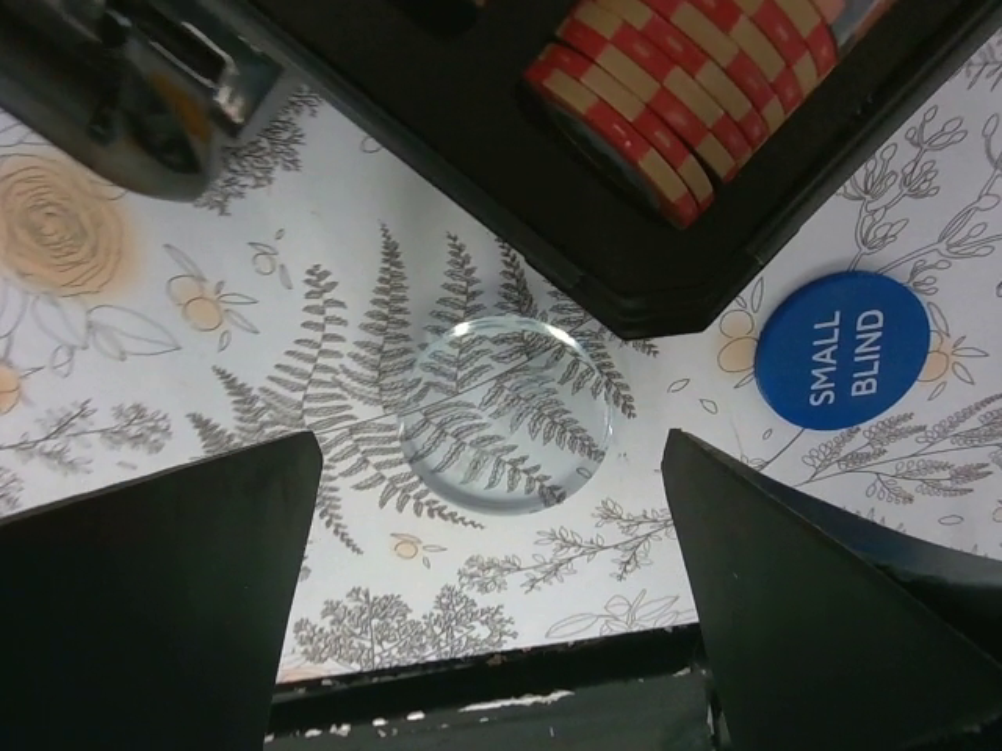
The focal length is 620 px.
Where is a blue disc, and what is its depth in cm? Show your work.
Location: (843, 348)
Endpoints: (778, 413), (904, 287)
Span in pixels = sqrt((904 - 778)^2 + (413 - 287)^2) = 178 px
Real span ≈ 4.8 cm
Depth = focal length * real span / span in pixels = 620 * 4.8 / 178 = 16.7 cm
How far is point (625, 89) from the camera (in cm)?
8.9
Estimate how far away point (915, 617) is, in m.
0.062
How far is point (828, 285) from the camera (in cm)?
16.8
